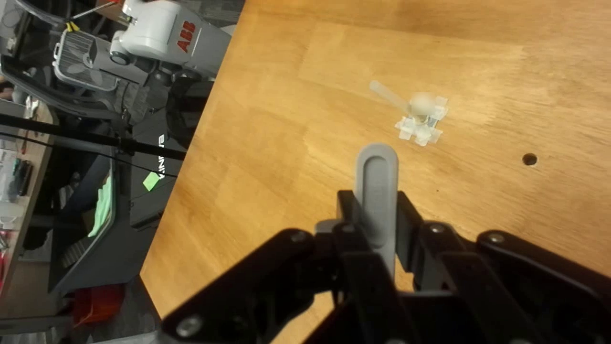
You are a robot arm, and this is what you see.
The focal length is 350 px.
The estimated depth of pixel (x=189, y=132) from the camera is 141 centimeters.
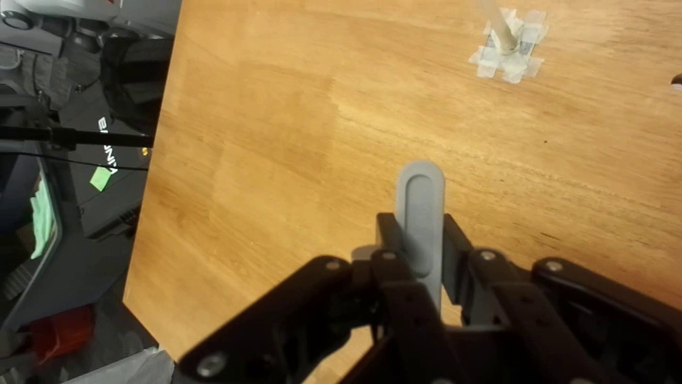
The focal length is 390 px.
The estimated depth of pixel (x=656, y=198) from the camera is 22 centimeters.
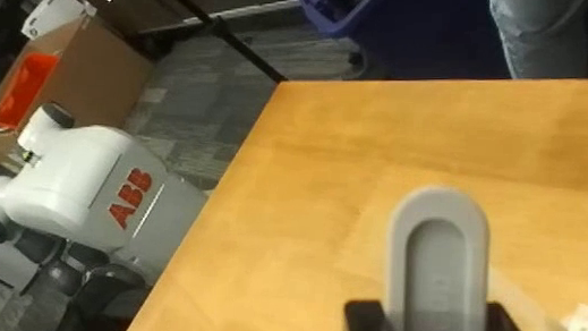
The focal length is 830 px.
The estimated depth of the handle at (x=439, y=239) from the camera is 16 centimeters.
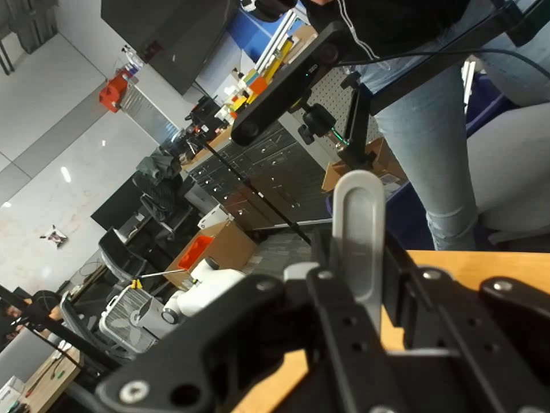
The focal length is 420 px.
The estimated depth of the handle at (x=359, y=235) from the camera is 16 centimeters.
